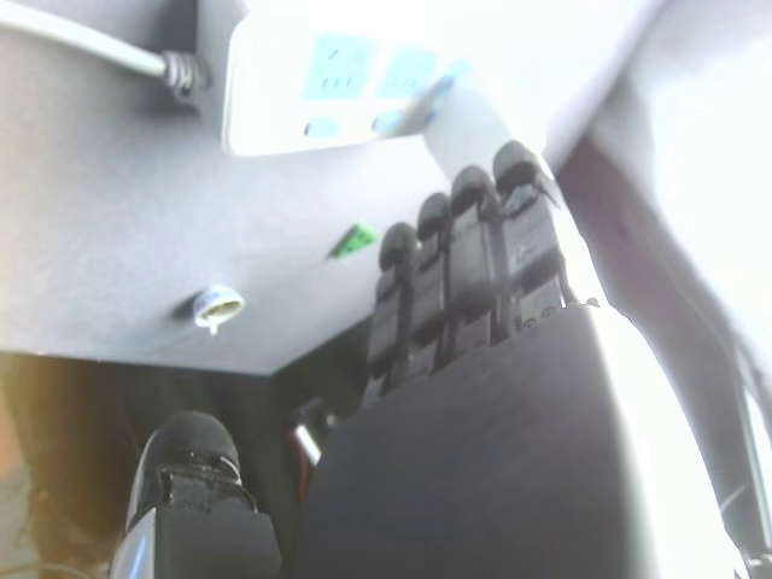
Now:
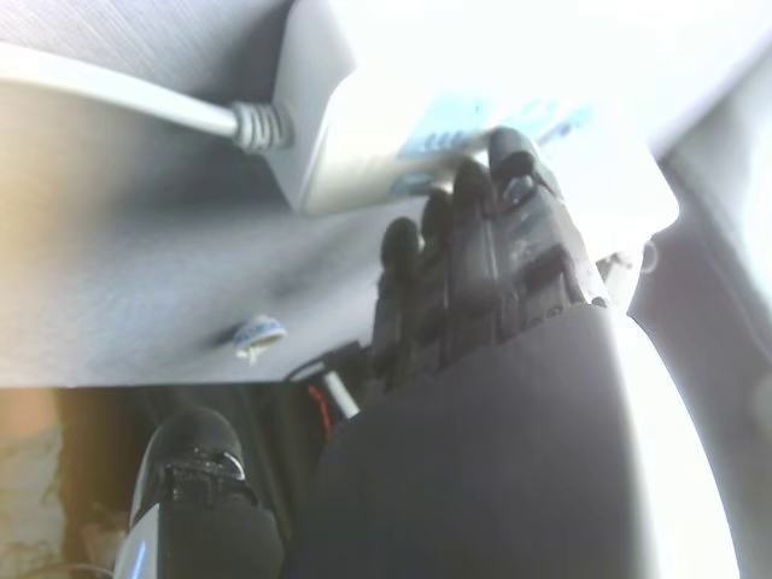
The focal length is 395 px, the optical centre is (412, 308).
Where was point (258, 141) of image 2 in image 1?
[182, 80]
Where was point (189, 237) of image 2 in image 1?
[139, 187]
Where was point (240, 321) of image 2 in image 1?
[198, 291]
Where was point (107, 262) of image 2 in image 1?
[69, 208]
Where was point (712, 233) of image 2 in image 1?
[633, 200]
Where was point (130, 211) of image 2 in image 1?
[87, 156]
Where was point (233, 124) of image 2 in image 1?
[161, 66]
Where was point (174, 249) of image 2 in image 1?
[127, 199]
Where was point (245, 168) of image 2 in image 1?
[181, 120]
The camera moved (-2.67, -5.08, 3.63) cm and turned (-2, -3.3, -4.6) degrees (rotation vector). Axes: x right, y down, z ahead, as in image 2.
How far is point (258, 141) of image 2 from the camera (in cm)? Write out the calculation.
In image 1: (182, 80)
Lens distortion: small
With the camera's turn undone = (182, 80) rotated by (2, 3.3, 4.6) degrees = (226, 52)
Shift in y = 52 - 141 = -89 px
Pixels from centre = 52 - 308 = -256 px
Depth = (focal length · move down - pixels from centre · move ahead) / shift = (395 · (-5.08) - (-256) · 3.63) / (-89) = (-2006.6 - (-929.28)) / (-89) = -1077.32 / (-89) = 12.1 cm
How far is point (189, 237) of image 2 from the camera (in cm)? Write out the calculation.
In image 1: (139, 187)
Lens distortion: small
With the camera's turn undone = (139, 187) rotated by (2, 3.3, 4.6) degrees = (179, 156)
Shift in y = 156 - 237 = -81 px
Pixels from centre = 156 - 308 = -152 px
Depth = (focal length · move down - pixels from centre · move ahead) / shift = (395 · (-5.08) - (-152) · 3.63) / (-81) = (-2006.6 - (-551.76)) / (-81) = -1454.84 / (-81) = 18.0 cm
